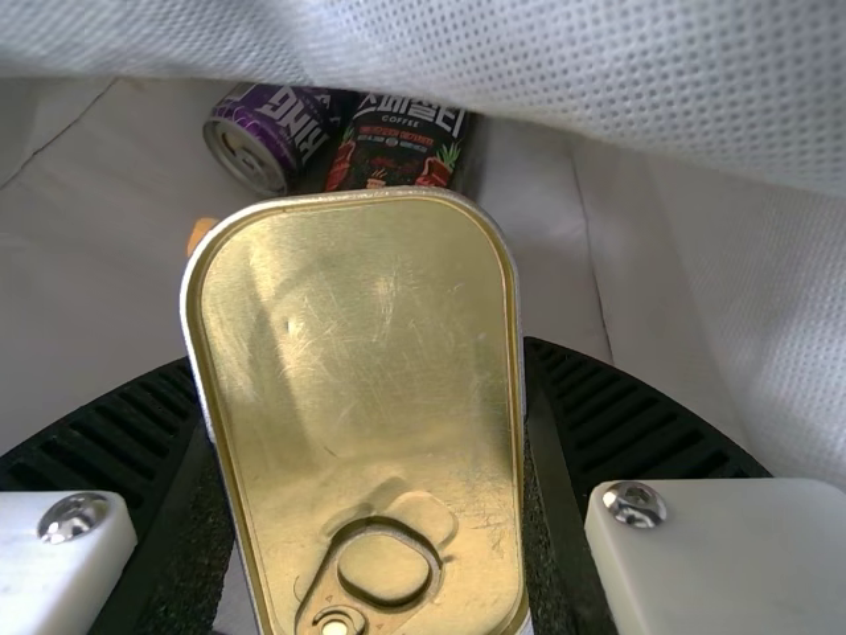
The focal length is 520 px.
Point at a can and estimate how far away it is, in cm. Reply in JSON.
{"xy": [350, 327], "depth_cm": 9.0}
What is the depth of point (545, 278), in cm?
28.7
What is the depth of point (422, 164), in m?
0.25
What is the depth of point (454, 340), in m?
0.09
